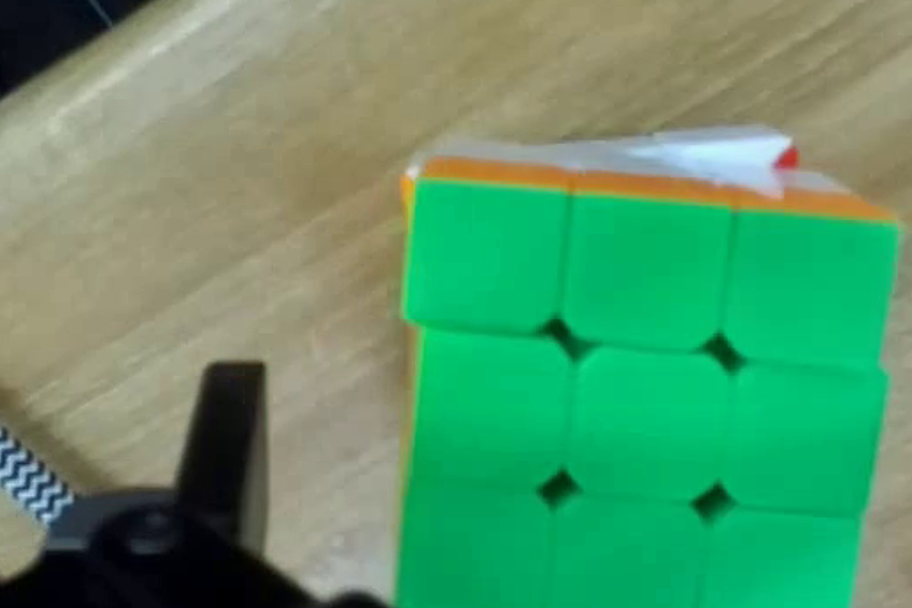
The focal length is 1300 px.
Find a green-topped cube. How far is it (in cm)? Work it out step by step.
Location: (485, 227)
Opposite edges: (407, 251), (560, 263)
Apparent size = sqrt((560 - 407)**2 + (263 - 251)**2) = 153 px
Physical size ~ 1.8 cm
Depth = focal length * physical size / apparent size = 1300 * 1.8 / 153 = 15.3 cm
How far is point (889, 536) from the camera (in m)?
0.213
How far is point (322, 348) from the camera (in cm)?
21.2
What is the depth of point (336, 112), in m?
0.203
